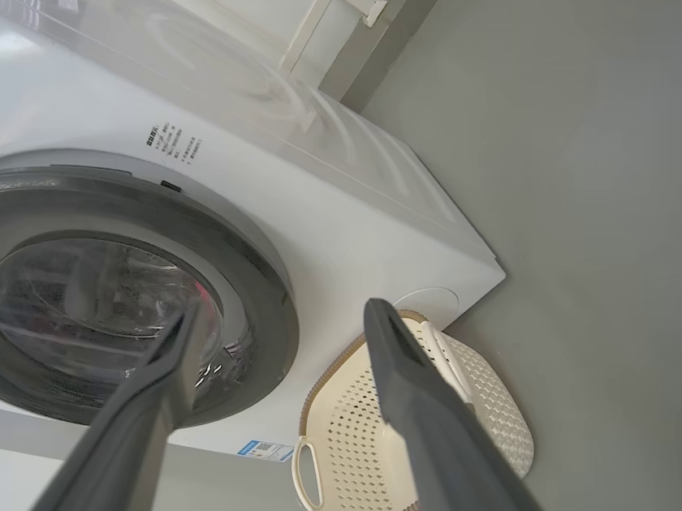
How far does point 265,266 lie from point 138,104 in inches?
7.63

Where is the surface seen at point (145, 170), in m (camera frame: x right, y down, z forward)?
(-0.196, -0.086, 0.378)

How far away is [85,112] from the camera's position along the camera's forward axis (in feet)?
1.078

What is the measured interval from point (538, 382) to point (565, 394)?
0.033 meters

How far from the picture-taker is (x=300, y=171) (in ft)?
1.355

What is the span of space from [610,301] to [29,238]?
632mm

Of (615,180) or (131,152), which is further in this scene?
(615,180)

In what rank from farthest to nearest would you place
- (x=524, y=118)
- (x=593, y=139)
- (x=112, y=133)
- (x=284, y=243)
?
(x=524, y=118) → (x=593, y=139) → (x=284, y=243) → (x=112, y=133)

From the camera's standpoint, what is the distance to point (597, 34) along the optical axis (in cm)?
64.0

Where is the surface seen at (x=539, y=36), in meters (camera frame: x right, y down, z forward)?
(0.326, -0.367, 0.737)

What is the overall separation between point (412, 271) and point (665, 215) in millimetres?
268

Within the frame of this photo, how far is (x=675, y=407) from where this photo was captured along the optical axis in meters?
0.403

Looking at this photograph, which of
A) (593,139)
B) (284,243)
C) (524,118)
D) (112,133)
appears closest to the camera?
(112,133)

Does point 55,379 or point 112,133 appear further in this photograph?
point 55,379

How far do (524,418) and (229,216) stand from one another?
423 millimetres

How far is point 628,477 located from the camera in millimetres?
407

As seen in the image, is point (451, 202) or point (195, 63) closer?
point (195, 63)

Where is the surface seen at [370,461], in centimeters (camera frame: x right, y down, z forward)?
(4.6, 32.9, 63.3)

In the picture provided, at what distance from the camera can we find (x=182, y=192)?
15.59 inches

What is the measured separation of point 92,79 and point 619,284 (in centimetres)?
57.3

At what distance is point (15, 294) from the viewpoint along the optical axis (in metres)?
0.455

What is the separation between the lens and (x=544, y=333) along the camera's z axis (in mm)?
534

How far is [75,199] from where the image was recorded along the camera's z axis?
0.324 metres
